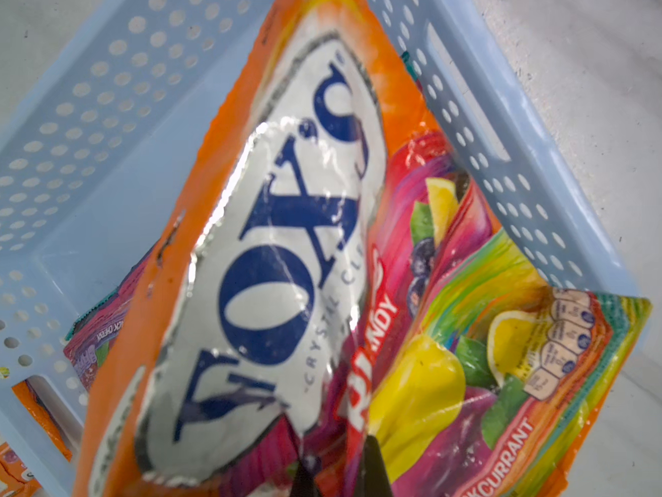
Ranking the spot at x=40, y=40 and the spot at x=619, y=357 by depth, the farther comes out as the spot at x=40, y=40.
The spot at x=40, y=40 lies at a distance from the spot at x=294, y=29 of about 28.1 centimetres.
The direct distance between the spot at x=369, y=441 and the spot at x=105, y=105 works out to 21.1 centimetres.
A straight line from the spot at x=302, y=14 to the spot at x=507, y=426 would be 15.0 centimetres long.
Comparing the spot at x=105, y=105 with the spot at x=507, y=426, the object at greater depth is the spot at x=105, y=105.
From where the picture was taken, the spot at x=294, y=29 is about 6.9 centimetres away.
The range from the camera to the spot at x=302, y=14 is 6.9 centimetres.
